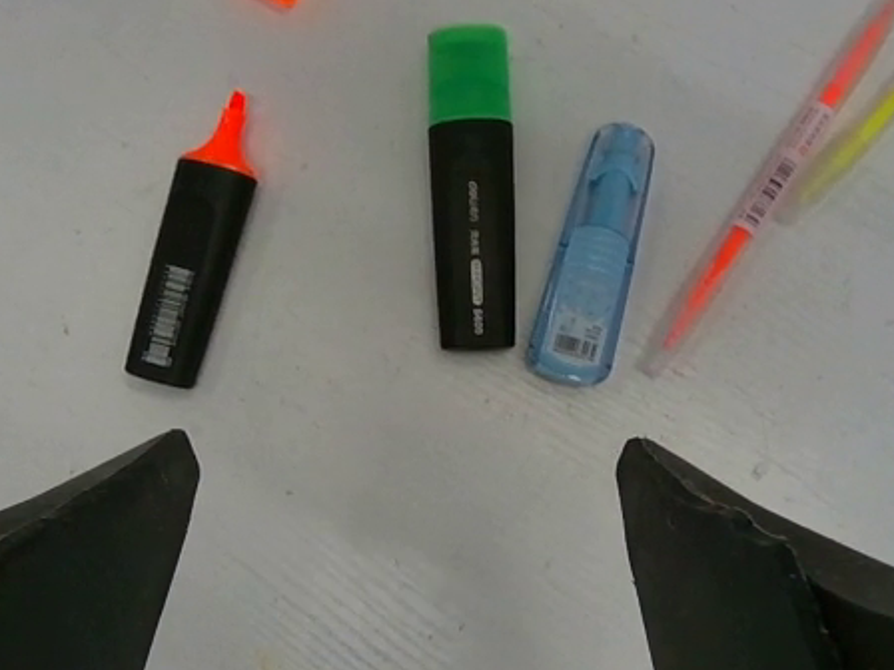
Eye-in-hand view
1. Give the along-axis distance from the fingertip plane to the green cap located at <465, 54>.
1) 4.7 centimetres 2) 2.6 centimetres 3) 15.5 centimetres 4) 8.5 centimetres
3
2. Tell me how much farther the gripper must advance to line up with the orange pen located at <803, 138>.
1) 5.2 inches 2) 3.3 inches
1
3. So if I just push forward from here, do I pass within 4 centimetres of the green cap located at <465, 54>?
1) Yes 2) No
1
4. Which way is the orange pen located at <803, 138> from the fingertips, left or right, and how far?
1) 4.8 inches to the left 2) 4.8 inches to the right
2
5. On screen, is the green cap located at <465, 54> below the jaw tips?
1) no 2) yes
1
